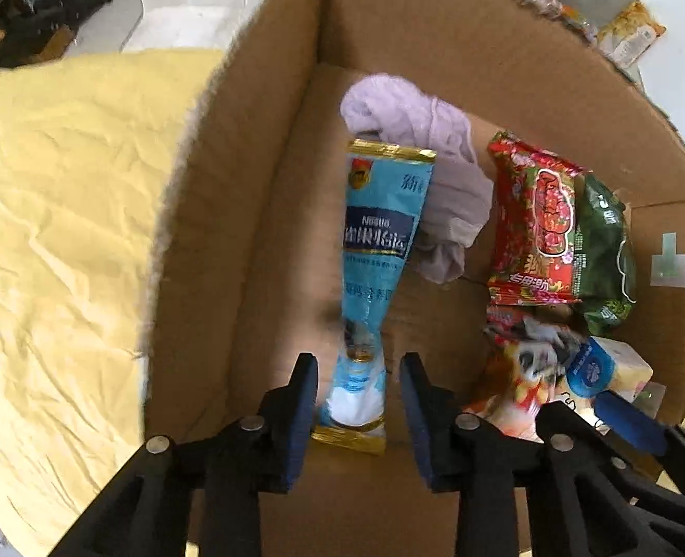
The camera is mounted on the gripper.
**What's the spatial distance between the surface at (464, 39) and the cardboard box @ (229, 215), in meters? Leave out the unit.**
0.146

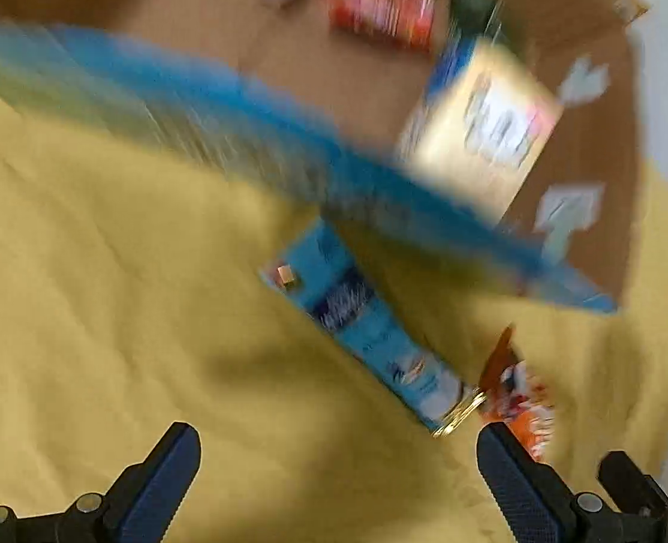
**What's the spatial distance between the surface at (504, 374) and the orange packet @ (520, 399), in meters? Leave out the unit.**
0.022

